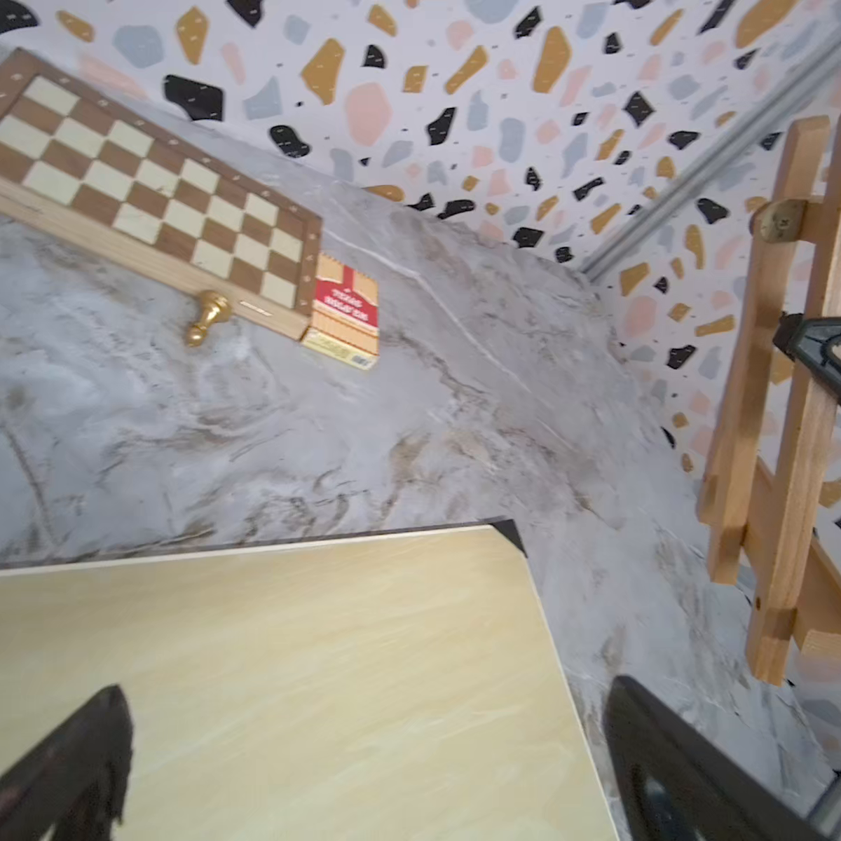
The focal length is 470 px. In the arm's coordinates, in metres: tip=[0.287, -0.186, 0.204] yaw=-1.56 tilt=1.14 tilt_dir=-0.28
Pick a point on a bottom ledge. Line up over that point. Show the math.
Bottom ledge: at (829, 626)
Spot straight below the gripper: (167, 746)
Error right in the picture ≈ 0.277 m
Error up in the picture ≈ 0.047 m
Picture right, in the arm's axes = (cos(yaw), sin(yaw)) = (cos(-1.56), sin(-1.56)) = (0.011, -1.000)
Picture up, in the arm's axes = (-sin(yaw), cos(yaw)) = (1.000, 0.011)
Move = error right × picture right + error up × picture up = 0.277 × (0.011, -1.000) + 0.047 × (1.000, 0.011) = (0.050, -0.276) m
Target = tip + move = (0.287, -0.186) + (0.050, -0.276) = (0.337, -0.462) m
Distance to move = √(0.050² + (-0.276)²) = 0.280 m
Lined up already (within 0.02 m)? 0.280 ≥ 0.02, so no
